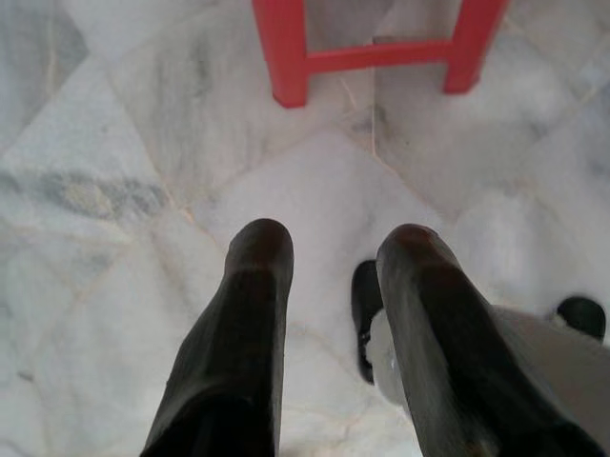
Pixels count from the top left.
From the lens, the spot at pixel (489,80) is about 24.7 in away.
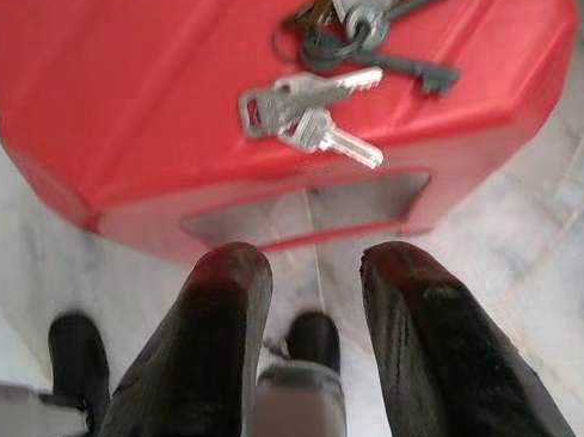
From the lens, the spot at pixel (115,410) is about 2.5 in away.
